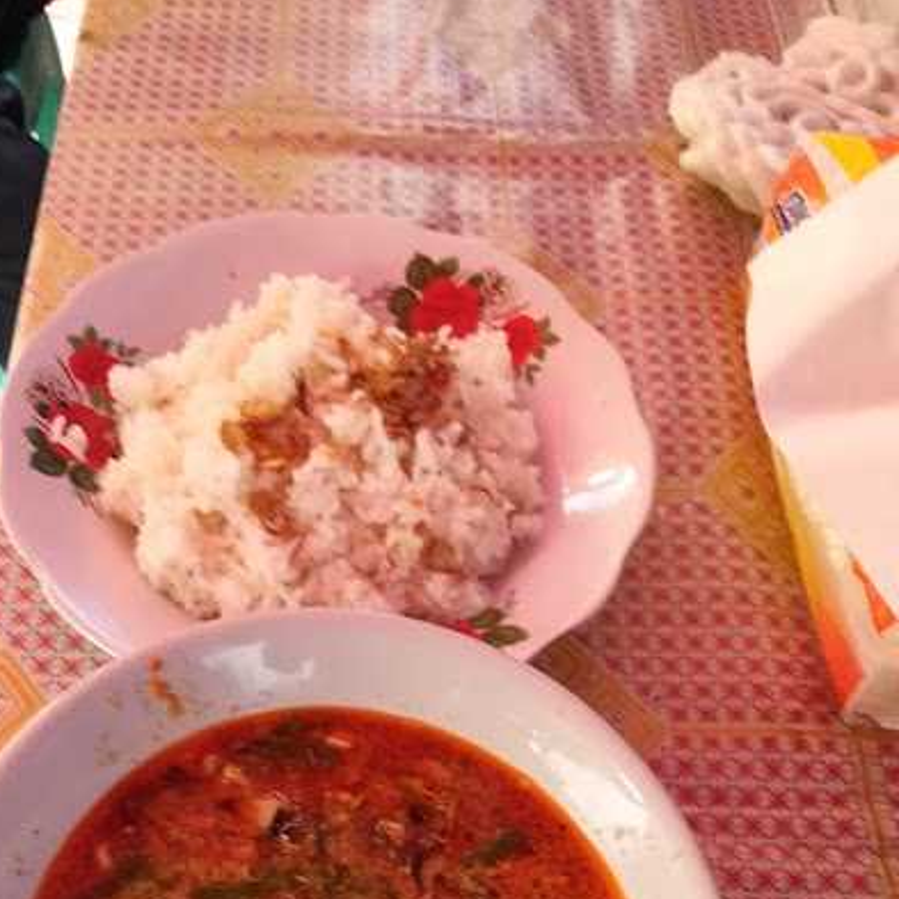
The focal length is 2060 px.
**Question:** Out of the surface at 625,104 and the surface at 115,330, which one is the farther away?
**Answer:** surface at 625,104

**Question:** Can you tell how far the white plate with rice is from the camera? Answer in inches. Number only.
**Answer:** 23

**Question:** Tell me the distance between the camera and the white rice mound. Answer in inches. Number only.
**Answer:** 23

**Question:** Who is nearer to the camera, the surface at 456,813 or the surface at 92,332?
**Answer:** surface at 456,813

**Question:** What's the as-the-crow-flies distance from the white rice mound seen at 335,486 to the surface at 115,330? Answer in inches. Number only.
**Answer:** 4

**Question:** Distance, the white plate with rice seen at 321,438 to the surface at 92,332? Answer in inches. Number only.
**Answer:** 3

